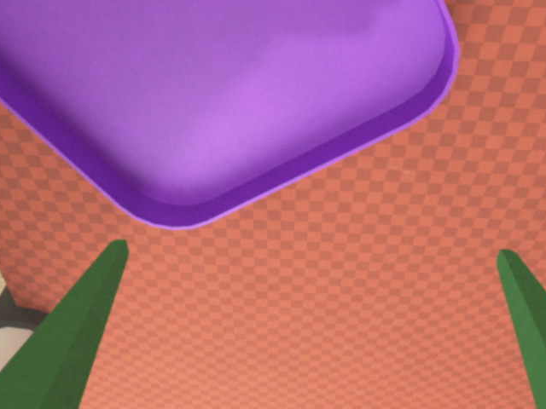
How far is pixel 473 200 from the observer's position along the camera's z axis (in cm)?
39.9

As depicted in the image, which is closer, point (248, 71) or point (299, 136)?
point (248, 71)

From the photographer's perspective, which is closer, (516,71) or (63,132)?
(516,71)

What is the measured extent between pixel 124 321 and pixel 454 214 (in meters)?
0.335

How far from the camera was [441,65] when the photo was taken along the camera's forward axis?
320 millimetres

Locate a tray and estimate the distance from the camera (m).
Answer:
(205, 88), 0.346 m

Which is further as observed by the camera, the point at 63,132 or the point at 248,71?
the point at 63,132

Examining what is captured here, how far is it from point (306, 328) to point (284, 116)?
248 mm

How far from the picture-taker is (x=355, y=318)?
1.652 feet

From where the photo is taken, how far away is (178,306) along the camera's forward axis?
1.655ft

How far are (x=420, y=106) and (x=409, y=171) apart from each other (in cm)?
7.0

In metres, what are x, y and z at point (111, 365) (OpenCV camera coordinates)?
(-0.178, 0.178, 0.579)

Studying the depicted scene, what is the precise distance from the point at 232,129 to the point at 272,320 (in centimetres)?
22.5

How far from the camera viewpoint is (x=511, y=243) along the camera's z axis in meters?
0.427

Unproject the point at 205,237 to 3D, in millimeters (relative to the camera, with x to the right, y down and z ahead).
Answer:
(-57, 28, 441)

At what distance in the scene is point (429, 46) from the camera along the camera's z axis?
31.7cm

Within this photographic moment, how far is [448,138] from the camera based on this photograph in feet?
1.192

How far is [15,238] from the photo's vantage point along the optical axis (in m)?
0.454
